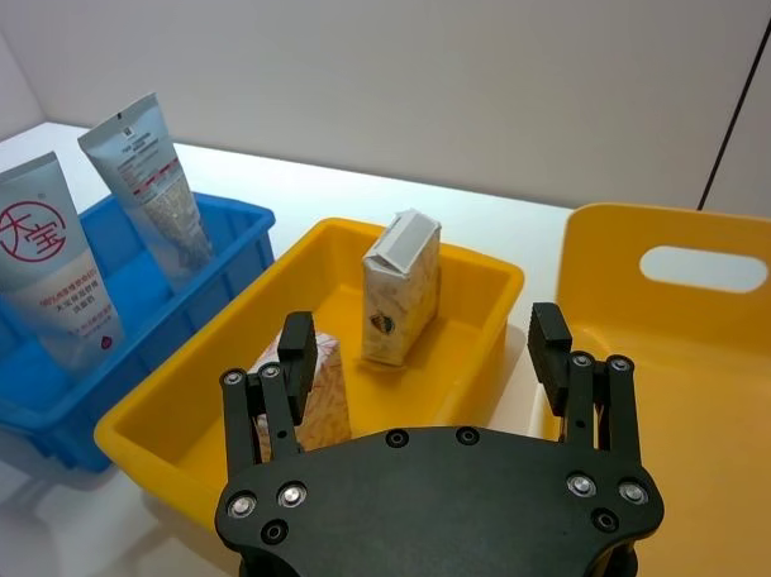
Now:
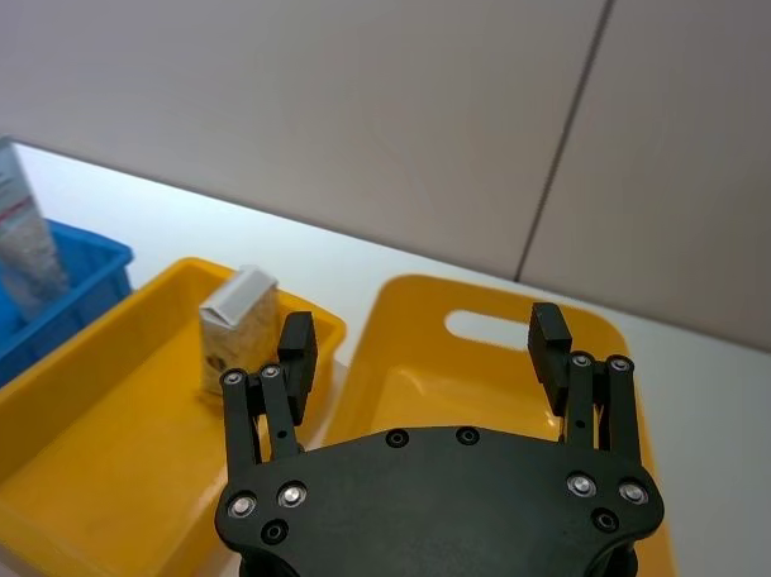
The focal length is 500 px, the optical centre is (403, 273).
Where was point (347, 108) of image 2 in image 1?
[486, 38]
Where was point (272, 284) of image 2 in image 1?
[436, 228]
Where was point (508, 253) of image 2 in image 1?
[685, 190]
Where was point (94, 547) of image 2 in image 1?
hidden
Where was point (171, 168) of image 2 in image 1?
[293, 141]
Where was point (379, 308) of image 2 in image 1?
[567, 245]
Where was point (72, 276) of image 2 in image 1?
[215, 245]
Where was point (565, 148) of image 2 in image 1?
out of view
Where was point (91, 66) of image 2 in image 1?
[212, 42]
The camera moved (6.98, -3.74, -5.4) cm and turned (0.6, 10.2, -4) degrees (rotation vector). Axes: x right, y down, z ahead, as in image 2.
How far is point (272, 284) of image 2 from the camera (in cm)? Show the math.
Same point in image 1: (436, 228)
Lens distortion: small
Corrected for the turn = (436, 228) rotated by (-0.6, -10.2, 4) degrees = (350, 232)
Disparity in x = 350 - 272 = 78 px
Pixels from centre = 350 - 403 = -53 px
Depth = (focal length × move right - pixels from centre × move ahead) / disparity = (500 × 6.98 - (-53) × (-5.4)) / 78 = (3490 - 286.2) / 78 = 3203.8 / 78 = 41.1 cm
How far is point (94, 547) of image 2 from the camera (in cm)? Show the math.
Same point in image 1: hidden, so can't triangulate
Estimated depth ≈ 33.7 cm
